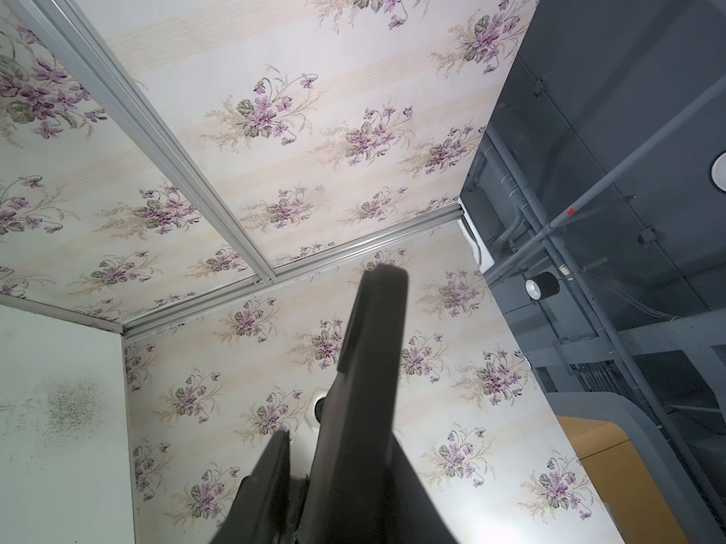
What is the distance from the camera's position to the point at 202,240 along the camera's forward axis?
24.21 inches

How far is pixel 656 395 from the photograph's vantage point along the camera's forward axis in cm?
217.6

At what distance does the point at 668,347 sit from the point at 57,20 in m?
2.74

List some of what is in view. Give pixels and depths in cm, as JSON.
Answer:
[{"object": "phone", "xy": [368, 376], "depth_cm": 7.7}]

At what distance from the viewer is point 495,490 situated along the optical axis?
2.354 feet

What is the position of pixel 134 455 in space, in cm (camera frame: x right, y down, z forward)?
(-55.8, 41.9, 69.8)

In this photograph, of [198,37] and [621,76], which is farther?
[621,76]

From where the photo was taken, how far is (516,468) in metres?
0.73

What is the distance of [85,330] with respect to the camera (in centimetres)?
60.3

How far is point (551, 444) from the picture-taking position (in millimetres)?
750

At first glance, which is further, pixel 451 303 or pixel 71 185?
pixel 451 303

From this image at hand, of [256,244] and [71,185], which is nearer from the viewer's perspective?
[71,185]

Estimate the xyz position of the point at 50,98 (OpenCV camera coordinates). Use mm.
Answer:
(-350, -182, 306)

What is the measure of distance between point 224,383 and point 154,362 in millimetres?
201

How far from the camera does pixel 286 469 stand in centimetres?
8.3

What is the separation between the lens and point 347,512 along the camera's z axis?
6.4cm

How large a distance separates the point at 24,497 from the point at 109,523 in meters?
0.18

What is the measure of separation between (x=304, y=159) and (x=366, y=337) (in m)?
0.52
